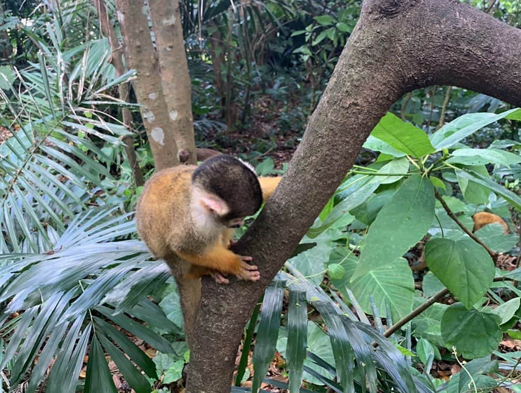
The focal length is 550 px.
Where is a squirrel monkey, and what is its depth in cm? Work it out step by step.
Pixel: (201, 223)
Endpoints: (189, 346), (220, 154)
Span in pixels = √((220 - 189)² + (346 - 154)²) = 194 px
True span ≈ 18.5 cm
Distance from the camera = focal length · true span / span in pixels = 550 · 18.5 / 194 = 52.4 cm
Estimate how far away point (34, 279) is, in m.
0.519
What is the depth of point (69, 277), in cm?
51.7
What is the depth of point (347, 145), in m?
0.388
